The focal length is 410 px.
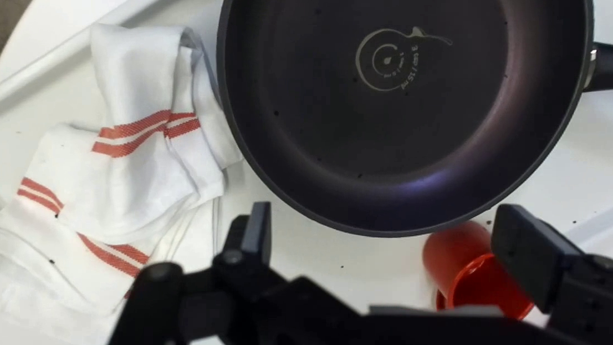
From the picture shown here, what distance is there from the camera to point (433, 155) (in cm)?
42.0

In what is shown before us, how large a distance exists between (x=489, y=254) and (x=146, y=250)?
33.4cm

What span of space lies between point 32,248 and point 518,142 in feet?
1.560

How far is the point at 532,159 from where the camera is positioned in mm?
372

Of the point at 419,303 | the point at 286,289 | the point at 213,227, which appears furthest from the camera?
the point at 419,303

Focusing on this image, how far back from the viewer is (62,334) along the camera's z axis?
0.408 metres

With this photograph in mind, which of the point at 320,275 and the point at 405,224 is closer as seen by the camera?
the point at 405,224

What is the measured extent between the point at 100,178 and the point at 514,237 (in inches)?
12.87

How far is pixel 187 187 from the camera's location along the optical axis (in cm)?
36.4

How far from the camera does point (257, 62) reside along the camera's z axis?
1.212ft

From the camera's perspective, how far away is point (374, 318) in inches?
3.33

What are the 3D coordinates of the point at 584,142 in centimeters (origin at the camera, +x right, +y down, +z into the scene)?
(29.6, -3.2, 43.6)

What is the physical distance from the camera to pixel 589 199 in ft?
1.506

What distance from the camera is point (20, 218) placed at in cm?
38.9

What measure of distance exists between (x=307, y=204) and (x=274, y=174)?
42 millimetres

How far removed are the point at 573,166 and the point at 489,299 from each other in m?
0.173

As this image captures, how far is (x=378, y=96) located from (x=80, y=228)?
0.300 meters

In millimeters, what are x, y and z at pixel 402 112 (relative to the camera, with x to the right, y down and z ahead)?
(95, -60, 402)

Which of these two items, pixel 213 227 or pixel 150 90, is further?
pixel 213 227

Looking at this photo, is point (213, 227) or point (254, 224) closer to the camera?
point (254, 224)

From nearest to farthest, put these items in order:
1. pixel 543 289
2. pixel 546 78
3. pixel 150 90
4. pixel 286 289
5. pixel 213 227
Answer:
pixel 286 289
pixel 543 289
pixel 150 90
pixel 546 78
pixel 213 227

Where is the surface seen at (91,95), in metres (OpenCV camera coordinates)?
(-0.199, -0.071, 0.374)

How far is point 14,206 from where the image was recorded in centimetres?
38.9
